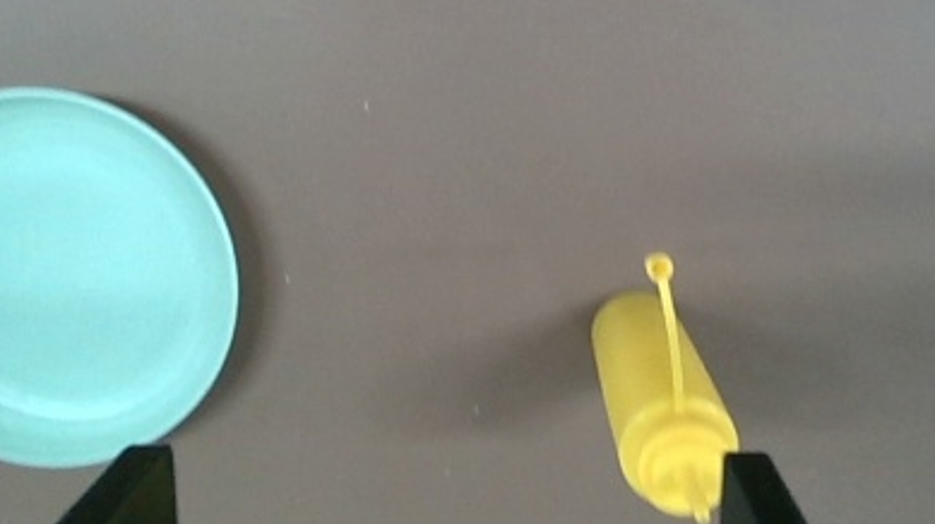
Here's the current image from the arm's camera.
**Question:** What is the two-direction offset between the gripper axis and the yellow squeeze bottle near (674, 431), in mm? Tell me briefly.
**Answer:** Move 73 mm right and 77 mm down.

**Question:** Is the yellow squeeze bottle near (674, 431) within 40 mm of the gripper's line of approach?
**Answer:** no

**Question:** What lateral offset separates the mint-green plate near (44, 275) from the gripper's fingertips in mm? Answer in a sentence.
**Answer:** Taken left-right from the claw, the mint-green plate near (44, 275) is located 237 mm left.

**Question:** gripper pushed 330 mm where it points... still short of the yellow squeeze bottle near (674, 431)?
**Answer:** no

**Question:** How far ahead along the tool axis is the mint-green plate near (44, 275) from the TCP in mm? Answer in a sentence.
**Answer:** Looking down the gripper's axis, the fingertips are behind the mint-green plate near (44, 275) by 325 mm.

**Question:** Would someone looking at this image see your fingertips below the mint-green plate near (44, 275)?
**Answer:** Yes.

